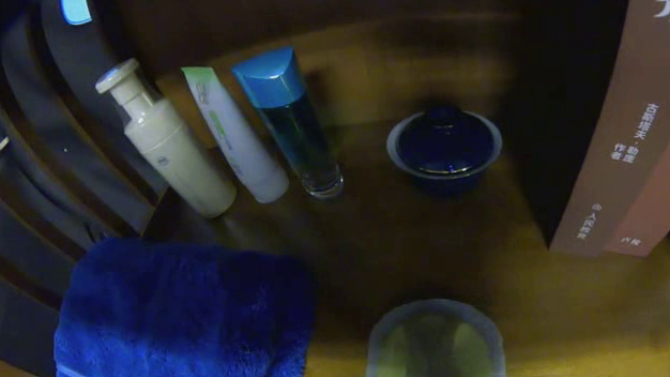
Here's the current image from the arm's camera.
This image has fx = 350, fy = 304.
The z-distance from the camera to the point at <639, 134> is 104 mm.
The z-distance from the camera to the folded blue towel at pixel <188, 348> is 160 mm.
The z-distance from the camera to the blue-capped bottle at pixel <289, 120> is 218 mm.
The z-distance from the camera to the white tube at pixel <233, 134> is 243 mm.
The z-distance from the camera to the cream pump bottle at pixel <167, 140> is 247 mm.
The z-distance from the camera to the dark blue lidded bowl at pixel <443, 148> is 217 mm.
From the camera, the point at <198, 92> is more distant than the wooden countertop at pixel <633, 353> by 102 mm.
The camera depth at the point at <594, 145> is 121 mm.
